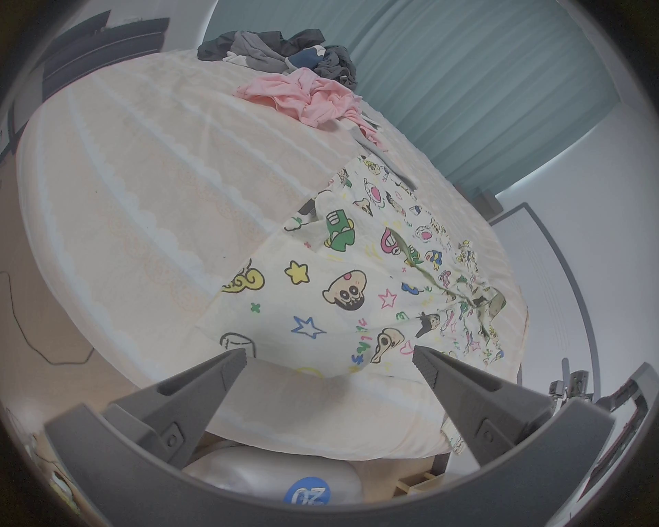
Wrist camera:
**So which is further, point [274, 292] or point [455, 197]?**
point [455, 197]

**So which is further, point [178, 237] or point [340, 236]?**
point [340, 236]

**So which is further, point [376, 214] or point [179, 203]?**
point [376, 214]

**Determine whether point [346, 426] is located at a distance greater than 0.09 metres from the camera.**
yes

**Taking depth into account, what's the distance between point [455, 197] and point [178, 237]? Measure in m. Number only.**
1.236

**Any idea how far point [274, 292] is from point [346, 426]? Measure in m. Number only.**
0.137

